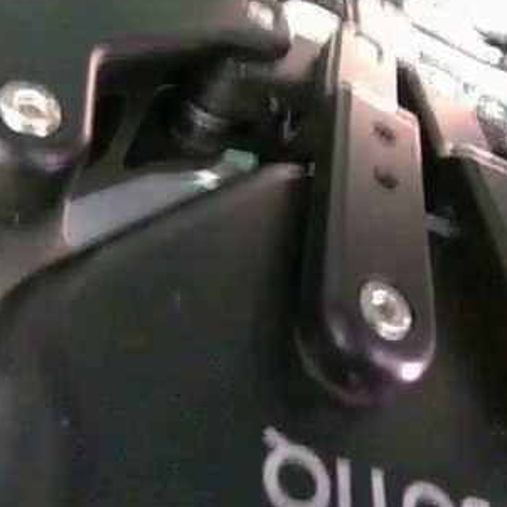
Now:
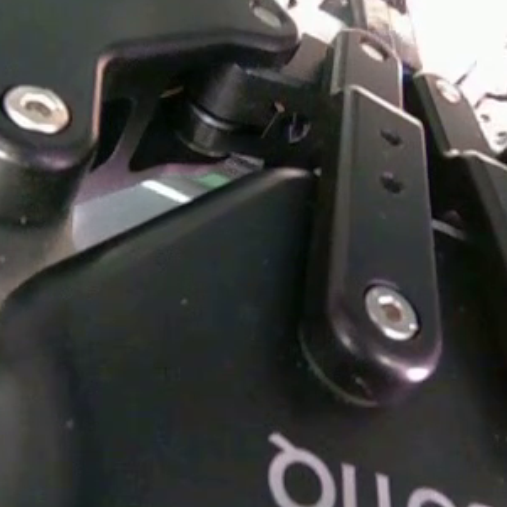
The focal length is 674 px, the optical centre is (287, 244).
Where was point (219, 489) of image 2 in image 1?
on the gripper
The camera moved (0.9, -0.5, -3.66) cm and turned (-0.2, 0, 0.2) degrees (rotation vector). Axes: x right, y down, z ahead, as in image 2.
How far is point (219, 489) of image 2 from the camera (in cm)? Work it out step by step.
Match in image 1: it moves with the camera, so can't triangulate
Estimated depth ≈ 5.1 cm
